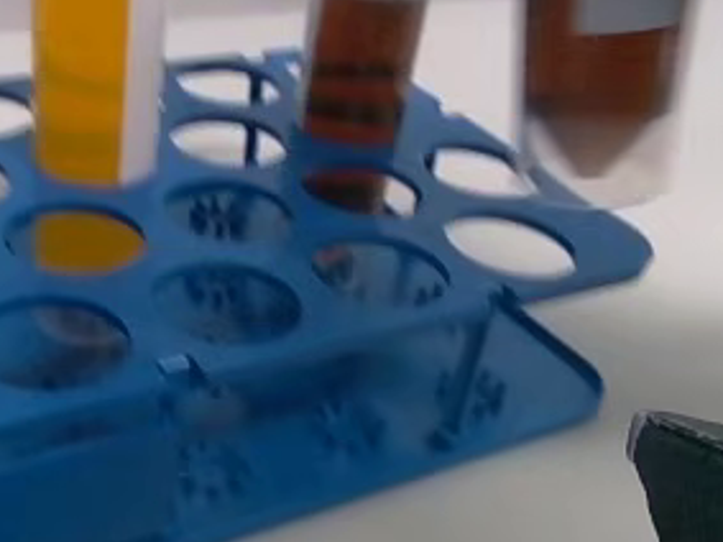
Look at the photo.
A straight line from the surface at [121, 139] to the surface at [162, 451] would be 7.9 centimetres long.
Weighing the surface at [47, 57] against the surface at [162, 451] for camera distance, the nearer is the surface at [162, 451].
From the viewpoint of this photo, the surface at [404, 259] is 23.0 centimetres away.
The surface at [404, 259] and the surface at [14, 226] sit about 8.6 centimetres from each other.
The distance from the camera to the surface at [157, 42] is 22.8 centimetres.
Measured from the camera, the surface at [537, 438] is 24.0 centimetres away.
